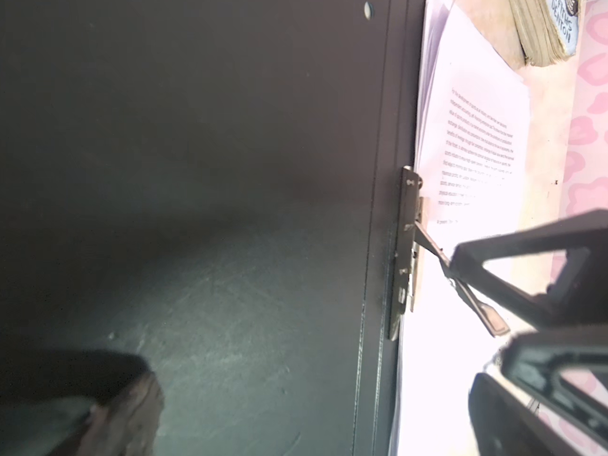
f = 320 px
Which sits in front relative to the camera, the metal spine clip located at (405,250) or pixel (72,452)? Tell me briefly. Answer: Going with pixel (72,452).
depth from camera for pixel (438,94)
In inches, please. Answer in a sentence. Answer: Its depth is about 7.7in.
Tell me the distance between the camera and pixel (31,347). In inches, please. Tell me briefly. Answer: Somewhere near 3.1in.
